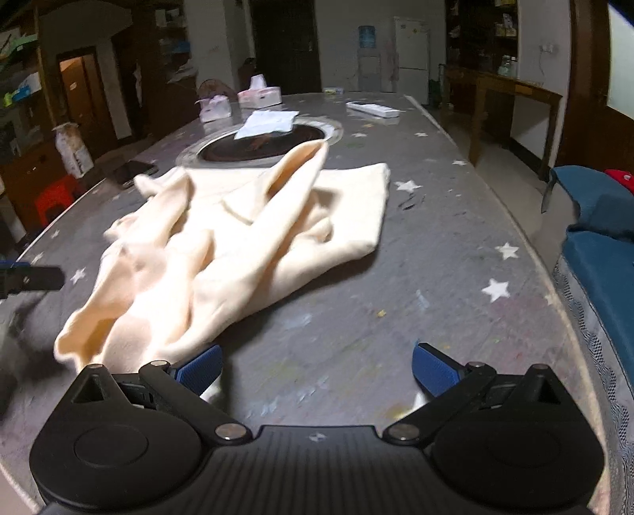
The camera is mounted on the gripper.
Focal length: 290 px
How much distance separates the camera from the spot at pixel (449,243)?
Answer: 9.0in.
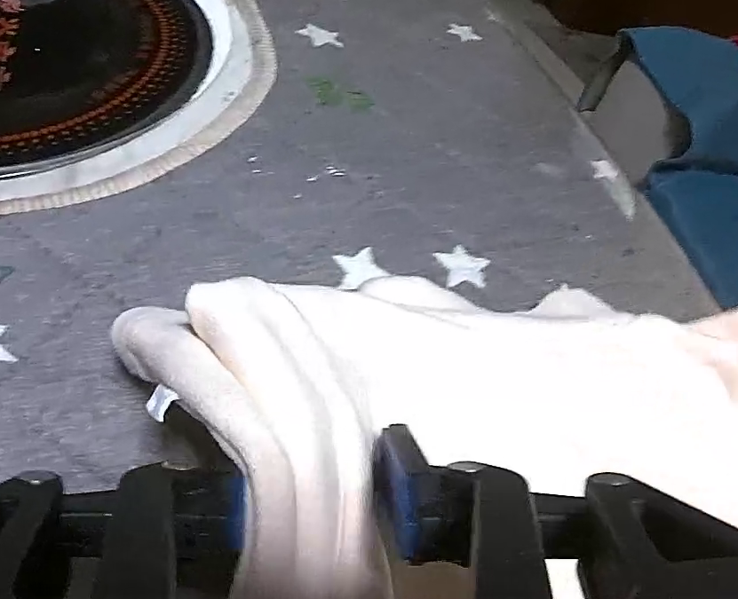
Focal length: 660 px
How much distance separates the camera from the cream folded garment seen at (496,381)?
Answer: 7.9in.
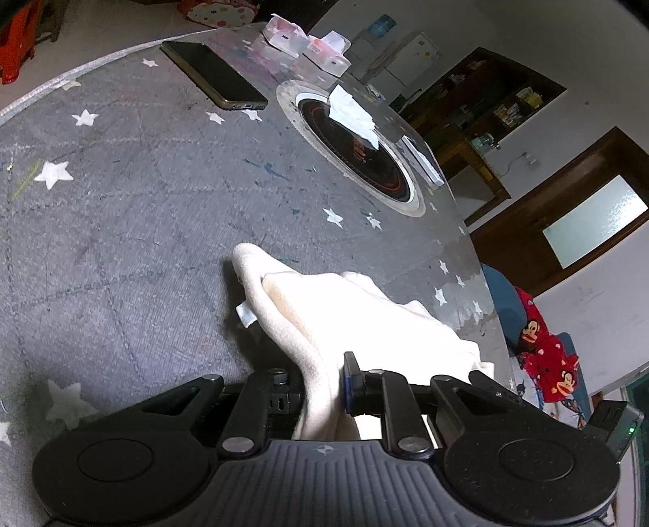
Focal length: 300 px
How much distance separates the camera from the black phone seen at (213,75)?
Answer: 10.3in.
